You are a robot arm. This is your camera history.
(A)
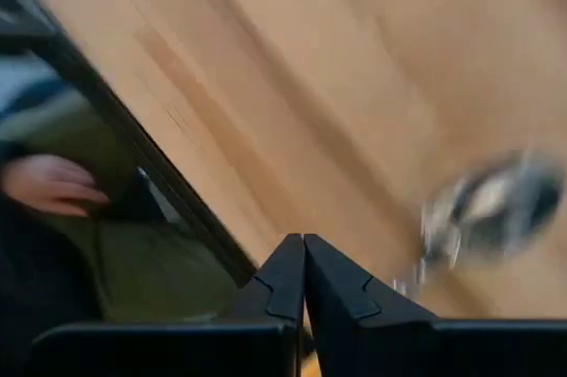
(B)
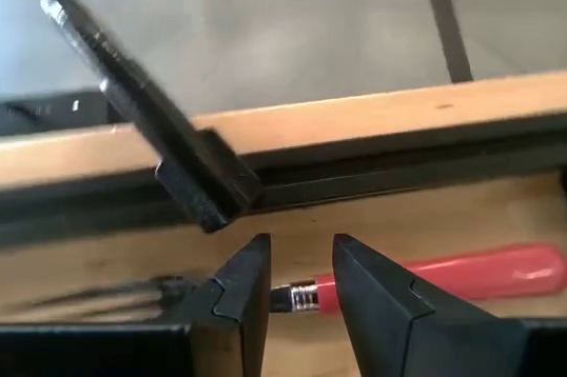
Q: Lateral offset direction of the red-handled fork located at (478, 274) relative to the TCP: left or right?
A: I'd say right.
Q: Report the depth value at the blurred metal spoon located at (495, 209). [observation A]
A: Looks like 16.6 cm.
